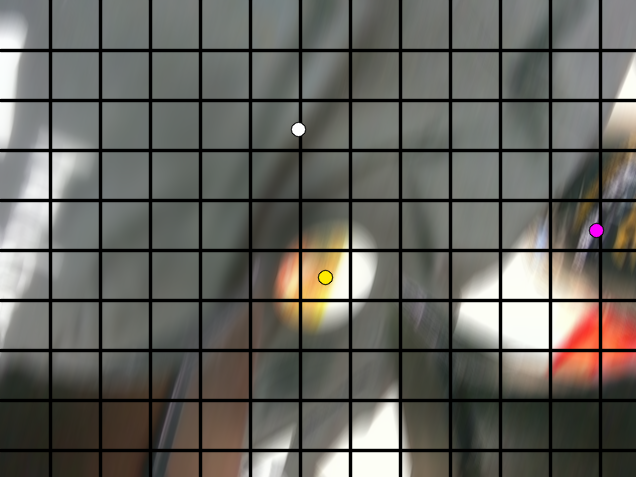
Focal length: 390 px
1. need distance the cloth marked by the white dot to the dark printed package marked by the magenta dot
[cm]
It comes to 12.7 cm.
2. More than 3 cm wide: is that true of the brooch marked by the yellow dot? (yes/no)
yes
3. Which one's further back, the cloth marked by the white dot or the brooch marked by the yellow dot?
The brooch is further.
